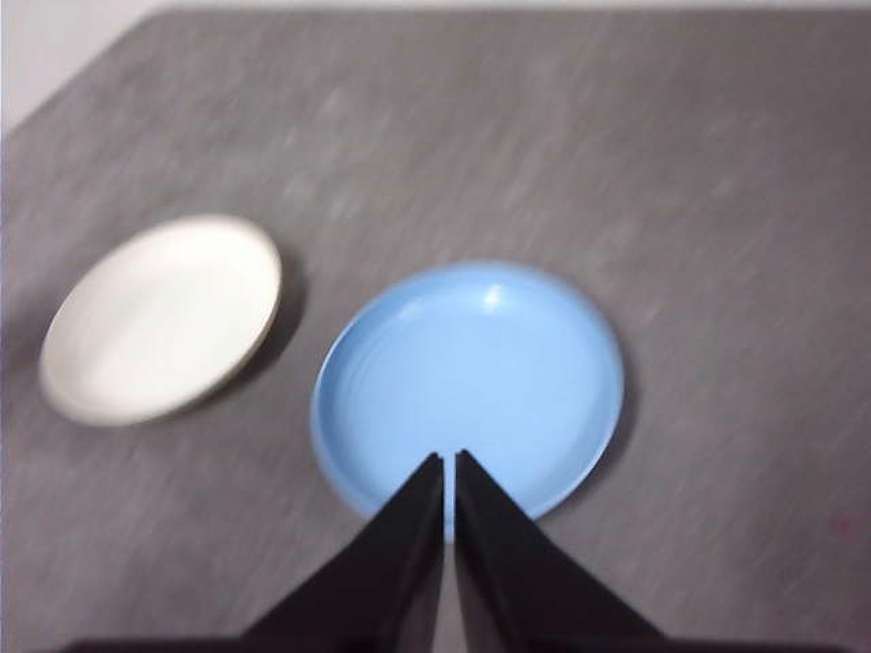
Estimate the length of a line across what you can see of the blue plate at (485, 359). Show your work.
Actual size: about 20.1 cm
Edge pixels: (311, 426), (621, 366)
Apparent size = sqrt((621 - 311)^2 + (426 - 366)^2) = 316 px
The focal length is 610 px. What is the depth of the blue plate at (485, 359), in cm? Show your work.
Depth = focal length * actual size / apparent size = 610 * 20.1 / 316 = 38.8 cm
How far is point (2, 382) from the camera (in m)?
0.521
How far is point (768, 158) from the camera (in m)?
0.484
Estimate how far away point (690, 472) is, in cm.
35.7
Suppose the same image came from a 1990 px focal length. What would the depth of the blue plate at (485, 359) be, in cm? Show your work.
Depth = focal length * actual size / apparent size = 1990 * 20.1 / 316 = 126.6 cm
